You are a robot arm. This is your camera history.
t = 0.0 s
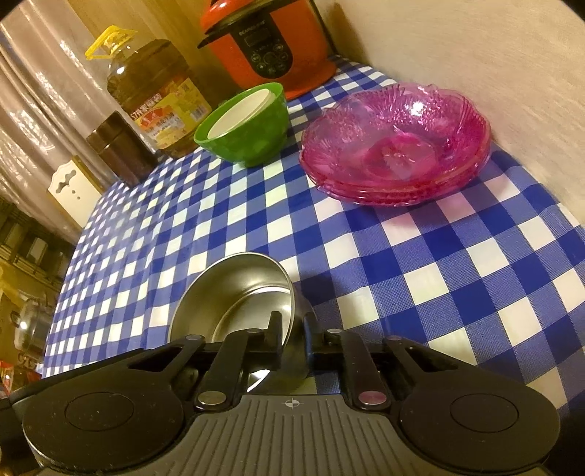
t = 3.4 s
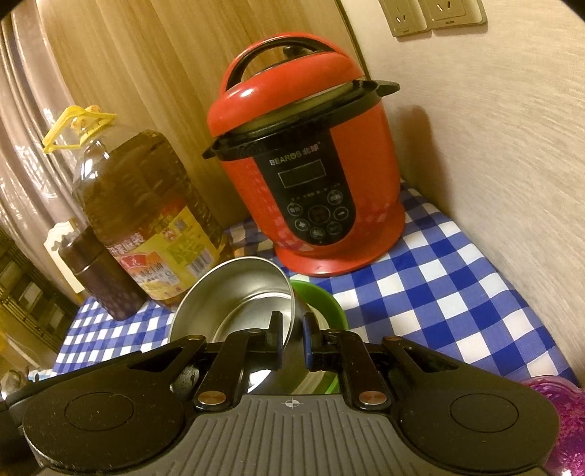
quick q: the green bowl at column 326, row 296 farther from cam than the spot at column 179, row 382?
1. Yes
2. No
1.
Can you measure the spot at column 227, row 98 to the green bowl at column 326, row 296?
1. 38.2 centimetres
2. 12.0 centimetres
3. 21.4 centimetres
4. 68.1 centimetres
3.
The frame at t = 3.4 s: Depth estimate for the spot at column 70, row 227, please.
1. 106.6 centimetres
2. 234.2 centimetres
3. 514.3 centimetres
1.
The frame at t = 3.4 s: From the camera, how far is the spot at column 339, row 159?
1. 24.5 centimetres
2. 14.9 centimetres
1.
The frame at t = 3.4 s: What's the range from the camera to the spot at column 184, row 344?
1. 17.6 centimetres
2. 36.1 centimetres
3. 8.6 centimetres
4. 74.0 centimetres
3.
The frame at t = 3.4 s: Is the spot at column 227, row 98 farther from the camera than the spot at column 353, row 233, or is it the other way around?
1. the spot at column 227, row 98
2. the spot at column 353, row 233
2.
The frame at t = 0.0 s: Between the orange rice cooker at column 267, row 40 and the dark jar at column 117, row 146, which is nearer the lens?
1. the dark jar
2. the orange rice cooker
2.
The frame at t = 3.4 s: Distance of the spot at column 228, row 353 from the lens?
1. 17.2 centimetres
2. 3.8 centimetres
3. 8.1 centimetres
3.
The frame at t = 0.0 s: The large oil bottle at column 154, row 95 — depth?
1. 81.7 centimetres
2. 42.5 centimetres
2.
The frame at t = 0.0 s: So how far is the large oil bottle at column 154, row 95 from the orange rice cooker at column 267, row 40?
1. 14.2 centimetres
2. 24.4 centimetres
2.
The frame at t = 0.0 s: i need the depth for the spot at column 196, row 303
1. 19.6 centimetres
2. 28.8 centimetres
1.
